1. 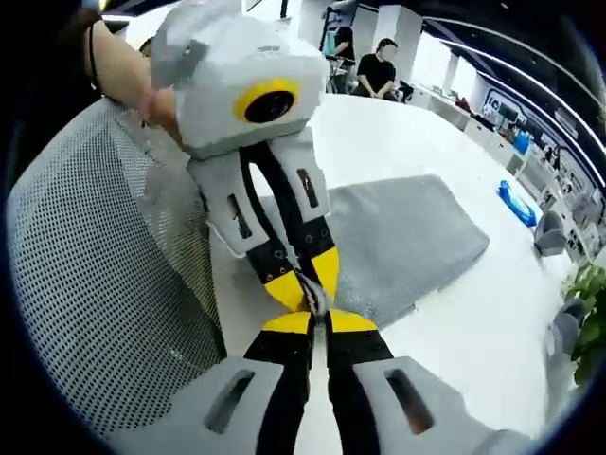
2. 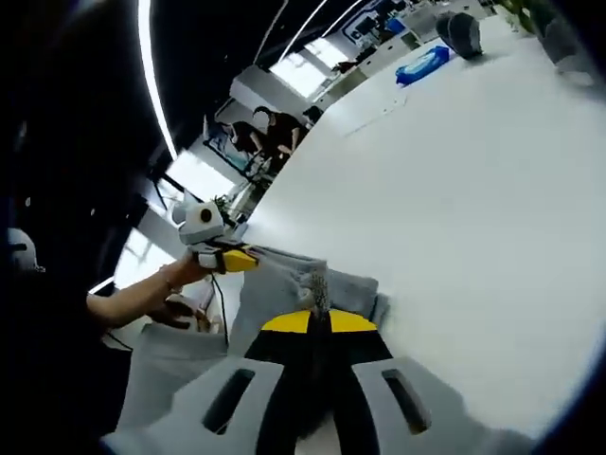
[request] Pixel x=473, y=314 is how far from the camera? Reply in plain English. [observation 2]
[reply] Around 8.6 centimeters.
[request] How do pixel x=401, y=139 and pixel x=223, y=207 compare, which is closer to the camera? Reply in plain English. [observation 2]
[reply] That would be pixel x=401, y=139.
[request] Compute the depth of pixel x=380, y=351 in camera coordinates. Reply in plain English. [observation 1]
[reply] Its depth is about 6.2 centimeters.
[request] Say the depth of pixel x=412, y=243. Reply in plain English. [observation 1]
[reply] 23.7 centimeters or so.
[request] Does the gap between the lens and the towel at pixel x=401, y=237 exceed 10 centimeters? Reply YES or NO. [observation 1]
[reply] YES
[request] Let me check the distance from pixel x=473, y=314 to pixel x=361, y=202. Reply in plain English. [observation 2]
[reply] I get 20.4 centimeters.
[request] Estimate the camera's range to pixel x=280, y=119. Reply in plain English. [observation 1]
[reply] 8.7 centimeters or so.
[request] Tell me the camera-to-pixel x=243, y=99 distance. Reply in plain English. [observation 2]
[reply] I'd say 414.9 centimeters.
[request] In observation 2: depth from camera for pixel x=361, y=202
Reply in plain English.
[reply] Approximately 26.8 centimeters.
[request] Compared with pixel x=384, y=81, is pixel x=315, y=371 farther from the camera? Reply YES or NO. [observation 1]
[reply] NO
